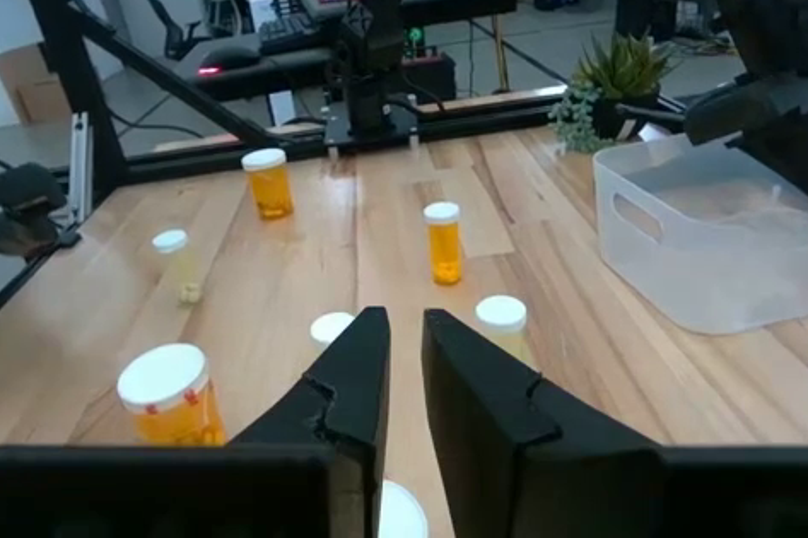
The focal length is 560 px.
If this photo were flipped top-to-bottom, on which side would the white cap located at 163,374 appear, left or right? -> Left
If a horizontal line sweeps up the photo from its bottom edge, which would it touch first, the bottle located at 181,279 or the white cap located at 163,374? -> The white cap
If only the left half of the picture were blacked out, would the white cap located at 163,374 be mostly blacked out too? -> Yes
If your eyes travel down the frame, which of the bottle located at 181,279 or the white cap located at 163,374 is the final one they meet? -> The white cap
